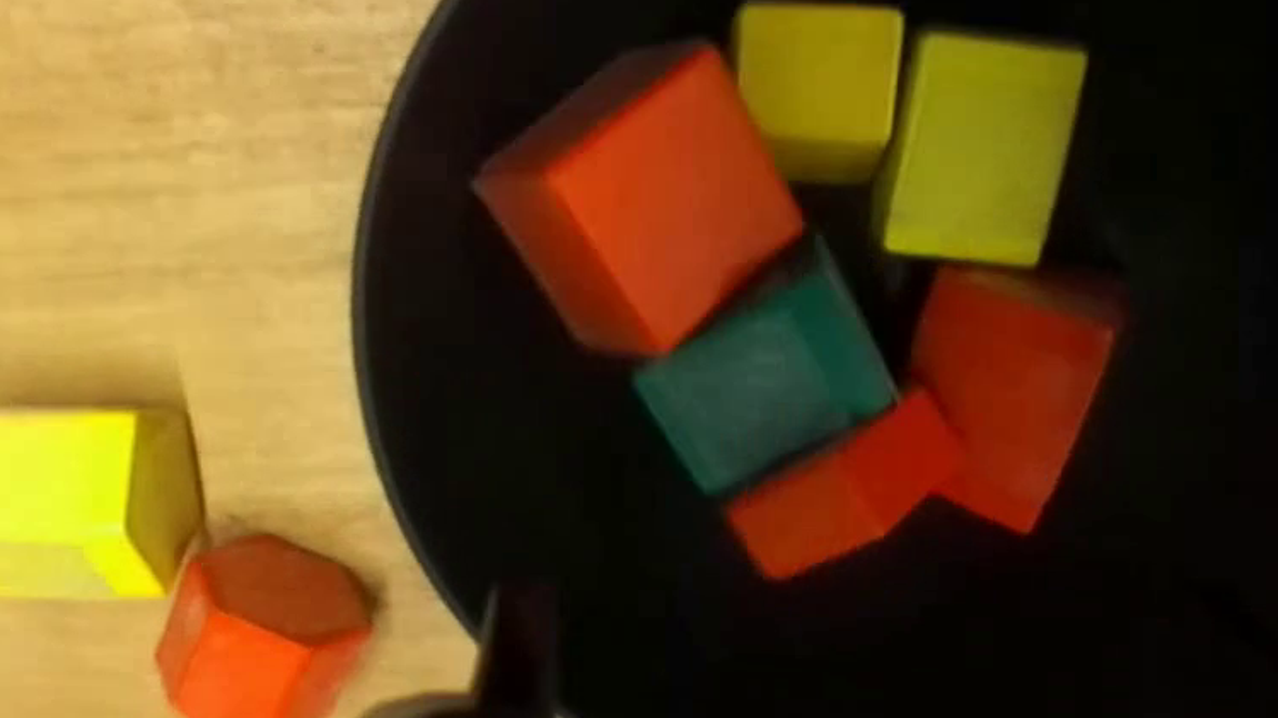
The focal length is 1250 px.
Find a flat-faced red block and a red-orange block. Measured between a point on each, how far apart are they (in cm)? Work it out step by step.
Flat-faced red block: at (642, 203), depth ~ 19.7 cm
Red-orange block: at (270, 618), depth ~ 24.8 cm
Offset in the image plane ~ 10.1 cm
Depth offset = 24.8 - 19.7 = 5.1 cm
Distance = sqrt(offset in the image plane**2 + depth offset**2) = sqrt(10.1**2 + 5.1**2) = 11.3 cm
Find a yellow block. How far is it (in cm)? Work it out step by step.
Position in the image: (50, 490)
Opposite edges: (55, 411), (55, 597)
Size in the image = 597 - 411 = 186 px
Physical size ~ 3.7 cm
Depth = focal length * physical size / size in the image = 1250 * 3.7 / 186 = 24.9 cm
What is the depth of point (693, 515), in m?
0.25
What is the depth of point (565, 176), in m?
0.19
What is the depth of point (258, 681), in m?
0.25
